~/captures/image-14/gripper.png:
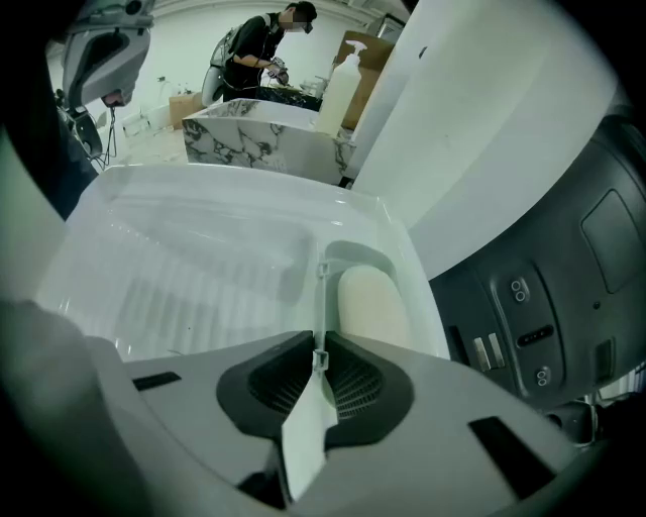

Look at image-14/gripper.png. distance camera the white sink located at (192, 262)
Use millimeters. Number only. 130
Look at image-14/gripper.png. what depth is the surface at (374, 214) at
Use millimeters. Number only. 190
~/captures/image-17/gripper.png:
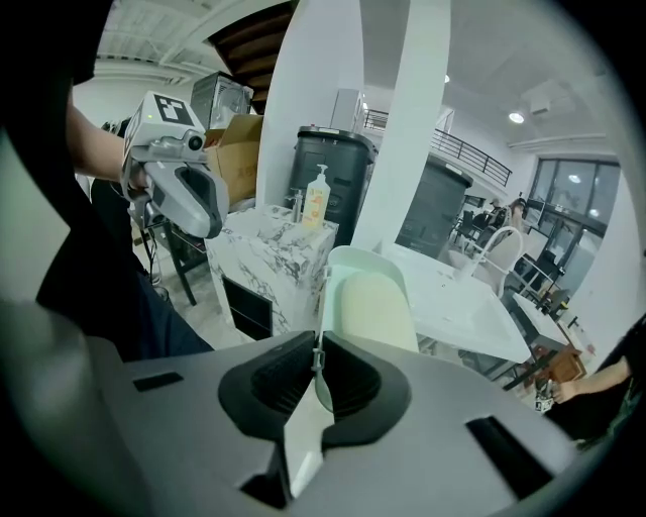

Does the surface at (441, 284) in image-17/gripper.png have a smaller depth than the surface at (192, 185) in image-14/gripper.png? no
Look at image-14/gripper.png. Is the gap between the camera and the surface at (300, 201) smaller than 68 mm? no
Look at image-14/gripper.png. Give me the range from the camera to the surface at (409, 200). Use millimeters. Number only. 178
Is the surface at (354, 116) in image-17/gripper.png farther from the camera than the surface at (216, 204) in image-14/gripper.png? yes
